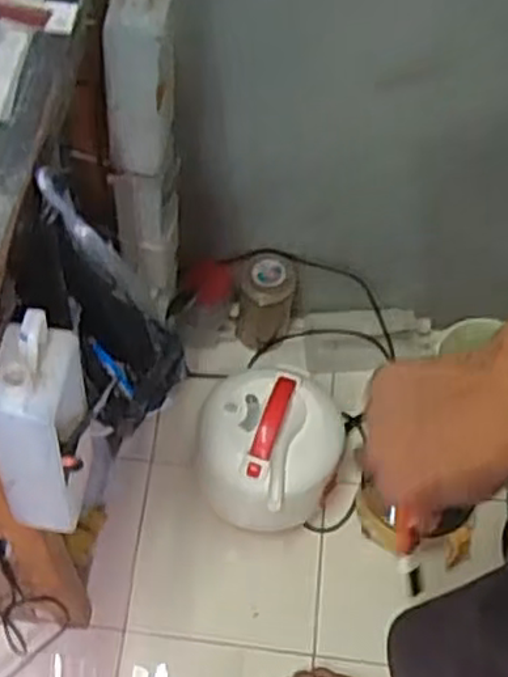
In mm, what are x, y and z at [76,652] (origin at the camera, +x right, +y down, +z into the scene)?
(-272, 483, 1208)

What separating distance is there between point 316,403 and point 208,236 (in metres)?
0.339

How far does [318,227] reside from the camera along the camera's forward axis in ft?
4.529

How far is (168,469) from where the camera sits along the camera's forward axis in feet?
4.586

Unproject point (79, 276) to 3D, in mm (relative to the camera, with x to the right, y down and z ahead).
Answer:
(-167, -55, 799)

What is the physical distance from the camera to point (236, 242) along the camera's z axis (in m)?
1.397

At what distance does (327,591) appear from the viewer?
1.309 metres

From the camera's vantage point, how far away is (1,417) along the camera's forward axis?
0.612 metres

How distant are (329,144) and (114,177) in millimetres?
365

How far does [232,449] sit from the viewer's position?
3.964 feet

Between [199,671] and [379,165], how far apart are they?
794 millimetres

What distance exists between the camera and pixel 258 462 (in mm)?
1170

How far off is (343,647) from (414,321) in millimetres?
578

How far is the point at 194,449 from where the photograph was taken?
1.451 meters

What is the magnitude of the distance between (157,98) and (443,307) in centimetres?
73.7

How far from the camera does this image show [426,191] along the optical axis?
1333 millimetres

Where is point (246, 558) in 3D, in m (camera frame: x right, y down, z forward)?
(-0.011, 0.361, 1.338)
